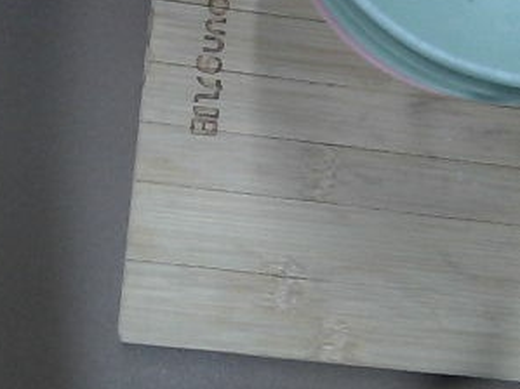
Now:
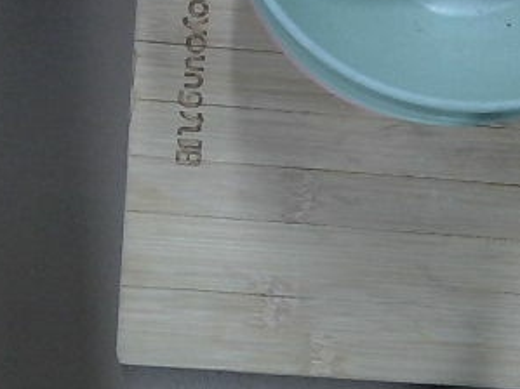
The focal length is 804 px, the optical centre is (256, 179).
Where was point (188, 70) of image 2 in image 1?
[208, 33]
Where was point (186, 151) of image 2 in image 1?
[202, 120]
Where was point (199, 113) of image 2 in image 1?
[217, 80]
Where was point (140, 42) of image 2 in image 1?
[157, 0]
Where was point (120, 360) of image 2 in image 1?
[121, 338]
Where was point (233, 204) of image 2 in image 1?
[249, 178]
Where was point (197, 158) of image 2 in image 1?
[213, 128]
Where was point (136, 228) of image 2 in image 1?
[145, 199]
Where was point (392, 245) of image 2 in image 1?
[412, 229]
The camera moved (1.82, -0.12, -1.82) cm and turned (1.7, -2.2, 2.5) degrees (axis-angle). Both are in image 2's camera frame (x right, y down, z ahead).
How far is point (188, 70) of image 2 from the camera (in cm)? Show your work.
Match in image 1: (208, 33)
Lens distortion: small
With the camera's turn undone = (208, 33) rotated by (-1.7, 2.2, -2.5) degrees = (233, 59)
Shift in x = 233 - 188 = 45 px
Pixels from centre = 233 - 256 = -23 px
Depth = (focal length * move right - pixels from centre * move ahead) / shift = (804 * 1.82 - (-23) * (-1.82)) / 45 = (1463.28 - 41.86) / 45 = 1421.42 / 45 = 31.6 cm
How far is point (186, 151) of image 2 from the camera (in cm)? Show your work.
Match in image 1: (202, 120)
Lens distortion: small
With the camera's turn undone = (202, 120) rotated by (-1.7, 2.2, -2.5) degrees = (231, 146)
Shift in x = 231 - 186 = 45 px
Pixels from centre = 231 - 256 = -25 px
Depth = (focal length * move right - pixels from centre * move ahead) / shift = (804 * 1.82 - (-25) * (-1.82)) / 45 = (1463.28 - 45.5) / 45 = 1417.78 / 45 = 31.5 cm
